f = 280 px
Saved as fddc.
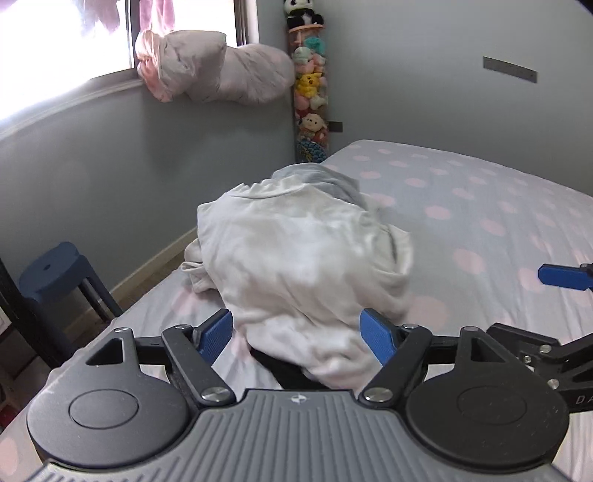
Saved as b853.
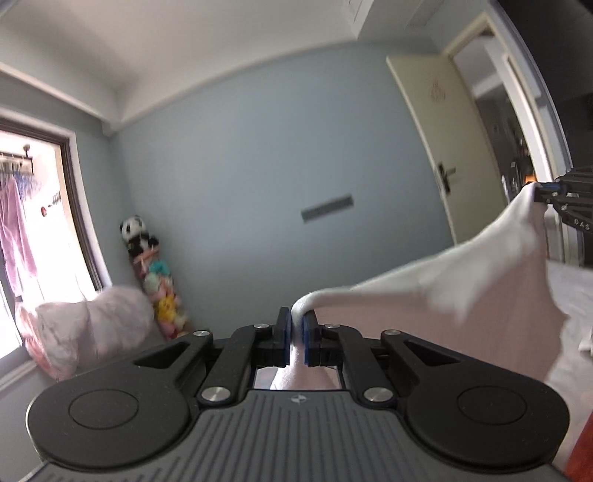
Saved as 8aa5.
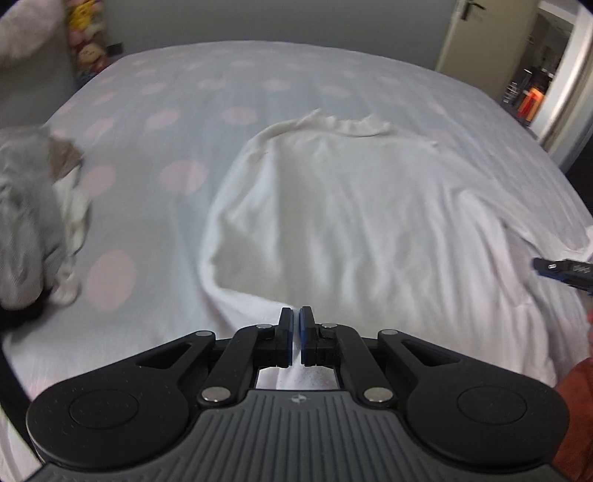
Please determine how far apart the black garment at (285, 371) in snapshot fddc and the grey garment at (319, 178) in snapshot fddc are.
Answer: 36.8 centimetres
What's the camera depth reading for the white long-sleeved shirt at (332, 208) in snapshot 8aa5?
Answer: 35.9 centimetres
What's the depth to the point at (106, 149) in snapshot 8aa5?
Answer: 39.1 centimetres
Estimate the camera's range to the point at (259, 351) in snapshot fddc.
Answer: 36.6 centimetres
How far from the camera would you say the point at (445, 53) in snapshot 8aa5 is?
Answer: 142.3 centimetres
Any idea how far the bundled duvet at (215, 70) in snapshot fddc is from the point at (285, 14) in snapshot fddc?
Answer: 109.9 centimetres
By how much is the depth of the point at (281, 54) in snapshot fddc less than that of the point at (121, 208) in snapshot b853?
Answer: 54.5 centimetres
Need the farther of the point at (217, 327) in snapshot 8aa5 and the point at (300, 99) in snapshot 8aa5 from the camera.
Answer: the point at (300, 99) in snapshot 8aa5
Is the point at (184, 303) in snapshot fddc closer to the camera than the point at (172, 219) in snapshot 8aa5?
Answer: no
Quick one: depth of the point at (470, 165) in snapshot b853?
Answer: 203.5 centimetres
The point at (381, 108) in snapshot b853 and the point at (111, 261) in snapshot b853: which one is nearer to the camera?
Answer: the point at (111, 261) in snapshot b853
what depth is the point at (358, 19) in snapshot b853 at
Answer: 172.8 centimetres
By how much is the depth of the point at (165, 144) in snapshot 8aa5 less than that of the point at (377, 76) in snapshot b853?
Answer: 162.8 centimetres
